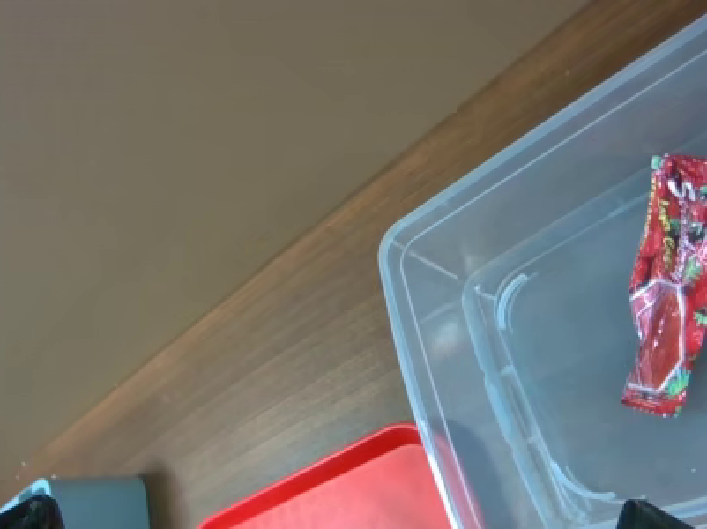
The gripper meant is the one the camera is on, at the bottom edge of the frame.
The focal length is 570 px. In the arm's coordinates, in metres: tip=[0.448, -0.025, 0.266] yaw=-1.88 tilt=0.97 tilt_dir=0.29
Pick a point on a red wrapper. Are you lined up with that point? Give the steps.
Red wrapper: at (702, 187)
Spot straight below the gripper: (670, 515)
Offset right in the picture: about 0.046 m
Offset up in the picture: about 0.162 m
Picture right, in the arm's axes = (cos(yaw), sin(yaw)) = (cos(-1.88), sin(-1.88)) = (-0.304, -0.953)
Picture up, in the arm's axes = (-sin(yaw), cos(yaw)) = (0.953, -0.304)
Move = offset right * picture right + offset up * picture up = 0.046 * (-0.304, -0.953) + 0.162 * (0.953, -0.304) = (0.140, -0.093) m
Goal = tip + move = (0.448, -0.025) + (0.140, -0.093) = (0.588, -0.118) m
Length of the move = sqrt(0.140^2 + (-0.093)^2) = 0.168 m
Lined up (within 0.02 m)? 0.168 >= 0.02, so no
